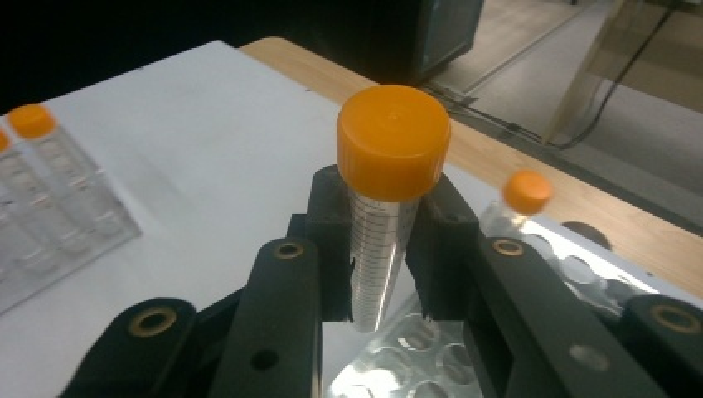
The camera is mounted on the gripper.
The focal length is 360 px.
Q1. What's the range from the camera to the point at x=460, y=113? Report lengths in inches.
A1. 65.8 in from the camera.

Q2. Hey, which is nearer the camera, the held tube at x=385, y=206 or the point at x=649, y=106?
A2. Going with the held tube at x=385, y=206.

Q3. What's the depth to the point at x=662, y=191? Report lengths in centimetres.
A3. 136.5 cm.

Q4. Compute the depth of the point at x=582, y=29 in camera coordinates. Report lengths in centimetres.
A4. Around 245.4 cm.

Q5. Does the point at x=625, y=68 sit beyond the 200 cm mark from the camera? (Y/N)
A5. N

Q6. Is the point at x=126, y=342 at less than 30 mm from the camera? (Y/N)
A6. N

